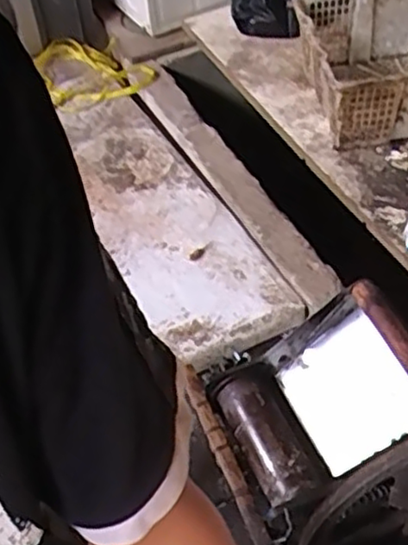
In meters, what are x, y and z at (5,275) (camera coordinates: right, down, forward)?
(-0.072, 0.002, 0.252)

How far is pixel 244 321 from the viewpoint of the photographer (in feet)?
3.56

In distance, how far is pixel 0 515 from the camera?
308 mm

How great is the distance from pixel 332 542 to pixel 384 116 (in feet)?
2.72

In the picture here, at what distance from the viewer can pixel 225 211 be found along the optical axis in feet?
4.12

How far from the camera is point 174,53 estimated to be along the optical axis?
5.357ft

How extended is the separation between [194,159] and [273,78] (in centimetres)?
25.4

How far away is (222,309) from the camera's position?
1.10 metres

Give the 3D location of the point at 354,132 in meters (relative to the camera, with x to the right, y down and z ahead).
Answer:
(0.274, -0.252, 1.263)

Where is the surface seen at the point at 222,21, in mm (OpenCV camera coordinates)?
(42, -557, 1584)

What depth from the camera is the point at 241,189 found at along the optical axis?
4.209 ft

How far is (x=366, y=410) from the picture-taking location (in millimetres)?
1125

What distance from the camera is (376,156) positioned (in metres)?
1.27

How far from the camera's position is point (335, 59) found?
1.45 meters
